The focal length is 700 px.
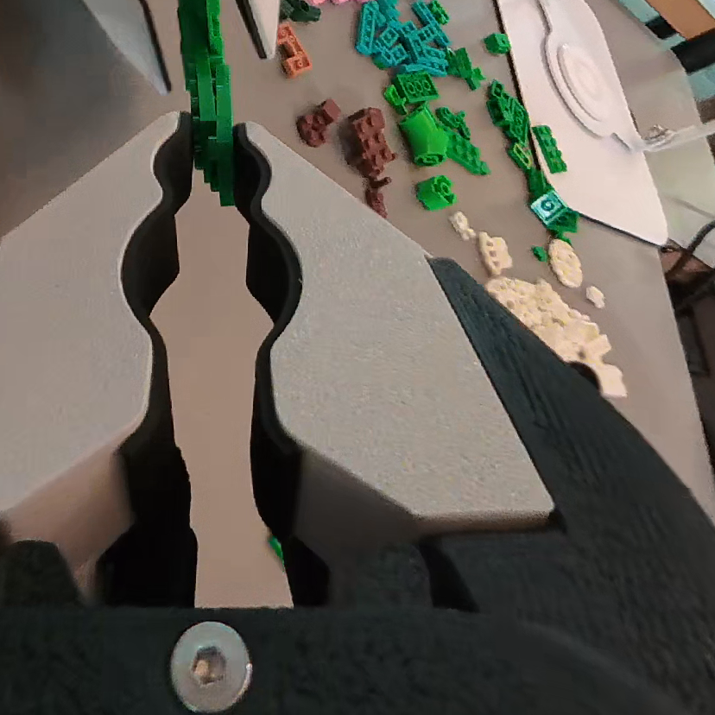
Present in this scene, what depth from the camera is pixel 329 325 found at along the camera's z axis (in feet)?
0.285

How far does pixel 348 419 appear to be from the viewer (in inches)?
3.06

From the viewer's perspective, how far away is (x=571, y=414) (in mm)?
83

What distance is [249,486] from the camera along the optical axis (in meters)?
0.236

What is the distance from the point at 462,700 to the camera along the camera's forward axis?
0.190 ft

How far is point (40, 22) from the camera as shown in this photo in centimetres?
20.1

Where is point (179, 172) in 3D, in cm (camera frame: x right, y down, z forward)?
(-3.1, -3.2, 11.4)

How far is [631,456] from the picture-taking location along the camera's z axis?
8.0cm

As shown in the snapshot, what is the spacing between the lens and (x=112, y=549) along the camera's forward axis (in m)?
0.196

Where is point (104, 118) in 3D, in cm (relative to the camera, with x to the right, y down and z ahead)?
(-8.7, -8.1, 21.5)

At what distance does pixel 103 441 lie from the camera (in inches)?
2.78

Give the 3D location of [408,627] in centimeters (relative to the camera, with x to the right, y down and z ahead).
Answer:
(0.3, 1.9, 6.0)
